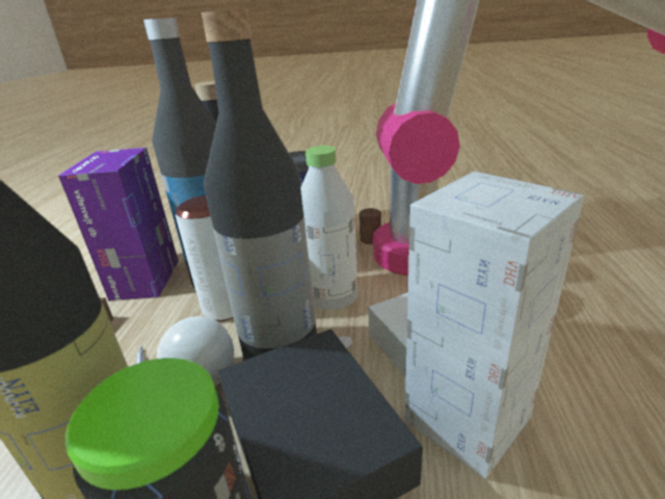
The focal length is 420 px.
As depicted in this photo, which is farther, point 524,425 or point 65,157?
point 65,157

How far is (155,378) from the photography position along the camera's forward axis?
0.216 meters

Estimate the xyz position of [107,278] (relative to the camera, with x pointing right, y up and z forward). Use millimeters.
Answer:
(-271, -34, 510)

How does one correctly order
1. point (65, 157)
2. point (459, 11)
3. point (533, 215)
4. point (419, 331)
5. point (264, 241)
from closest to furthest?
point (533, 215), point (419, 331), point (264, 241), point (459, 11), point (65, 157)

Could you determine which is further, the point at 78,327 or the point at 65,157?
the point at 65,157

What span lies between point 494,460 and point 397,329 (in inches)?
5.11

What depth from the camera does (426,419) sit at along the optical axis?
0.324 metres

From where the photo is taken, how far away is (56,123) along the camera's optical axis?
5.225ft

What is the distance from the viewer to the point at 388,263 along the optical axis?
0.535 meters

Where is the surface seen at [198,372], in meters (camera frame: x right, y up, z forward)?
(-0.069, -0.063, 0.218)

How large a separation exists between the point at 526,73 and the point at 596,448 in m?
1.950

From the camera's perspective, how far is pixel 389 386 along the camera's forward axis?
380mm

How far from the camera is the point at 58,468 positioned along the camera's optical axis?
0.816 ft

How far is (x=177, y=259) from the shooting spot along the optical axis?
1.961 ft

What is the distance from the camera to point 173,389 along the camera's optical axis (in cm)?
20.9

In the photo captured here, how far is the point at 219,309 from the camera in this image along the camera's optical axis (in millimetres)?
466

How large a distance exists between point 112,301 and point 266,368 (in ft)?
0.930

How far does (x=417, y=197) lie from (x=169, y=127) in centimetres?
28.3

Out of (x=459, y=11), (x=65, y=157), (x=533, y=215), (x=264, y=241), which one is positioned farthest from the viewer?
(x=65, y=157)

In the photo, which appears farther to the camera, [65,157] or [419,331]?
[65,157]

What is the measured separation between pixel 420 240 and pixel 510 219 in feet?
0.176

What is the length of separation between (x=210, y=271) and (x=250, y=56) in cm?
22.9

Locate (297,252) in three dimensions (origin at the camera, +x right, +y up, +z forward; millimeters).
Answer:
(-29, -2, 346)
